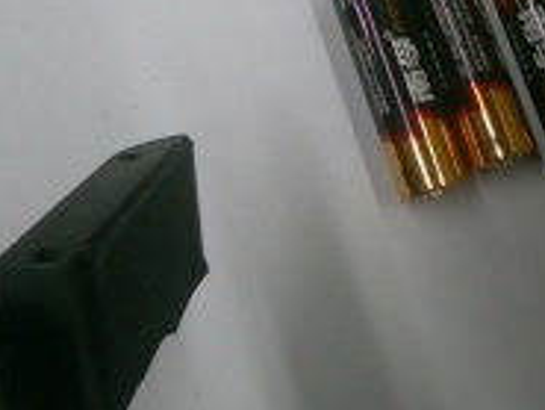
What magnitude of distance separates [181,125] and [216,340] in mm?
46

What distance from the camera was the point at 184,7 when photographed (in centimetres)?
14.4

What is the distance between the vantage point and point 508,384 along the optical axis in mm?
126

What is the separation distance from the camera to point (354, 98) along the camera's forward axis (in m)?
0.136

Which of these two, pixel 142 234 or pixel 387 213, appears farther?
pixel 387 213

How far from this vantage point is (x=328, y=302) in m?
0.133

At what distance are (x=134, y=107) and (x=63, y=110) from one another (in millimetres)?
15

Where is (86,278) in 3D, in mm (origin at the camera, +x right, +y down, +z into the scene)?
(-18, 7, 69)

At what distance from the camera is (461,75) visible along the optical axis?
12.2 centimetres

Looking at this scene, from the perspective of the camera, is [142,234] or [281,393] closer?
[142,234]

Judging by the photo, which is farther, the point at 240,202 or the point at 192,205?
the point at 240,202

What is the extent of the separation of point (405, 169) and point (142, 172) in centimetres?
5.7

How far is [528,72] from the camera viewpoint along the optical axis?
0.121 m

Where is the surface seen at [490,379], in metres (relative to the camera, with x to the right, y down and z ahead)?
(0.044, 0.035, 0.127)

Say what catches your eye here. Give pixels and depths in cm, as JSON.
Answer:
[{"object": "batteries", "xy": [466, 60], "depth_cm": 12.1}]

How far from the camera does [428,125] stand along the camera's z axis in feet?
0.399

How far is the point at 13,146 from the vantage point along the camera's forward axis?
0.147m

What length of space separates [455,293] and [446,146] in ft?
0.101
